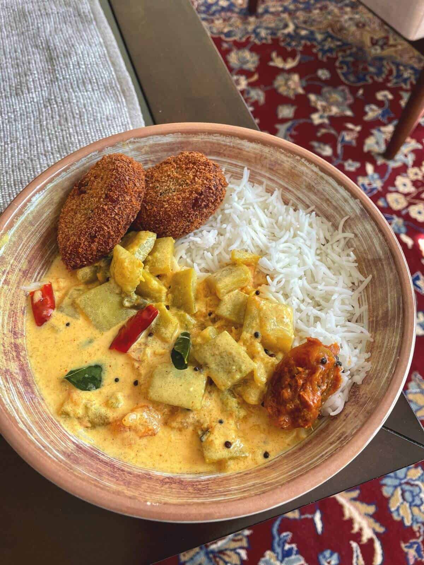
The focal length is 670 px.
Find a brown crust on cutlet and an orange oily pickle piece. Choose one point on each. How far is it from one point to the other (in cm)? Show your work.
Brown crust on cutlet: at (99, 209), depth ~ 38.1 cm
Orange oily pickle piece: at (303, 385), depth ~ 34.8 cm
Difference in the image plane ~ 14.6 cm
Depth difference = 38.1 - 34.8 = 3.3 cm
Distance = sqrt(difference in the image plane**2 + depth difference**2) = sqrt(14.6**2 + 3.3**2) = 15.0 cm
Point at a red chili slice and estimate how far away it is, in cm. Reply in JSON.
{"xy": [133, 329], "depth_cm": 37.9}
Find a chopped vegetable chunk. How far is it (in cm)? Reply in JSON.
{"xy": [224, 360], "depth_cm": 36.4}
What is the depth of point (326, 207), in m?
0.417
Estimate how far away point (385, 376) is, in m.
0.353
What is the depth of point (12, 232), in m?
0.385
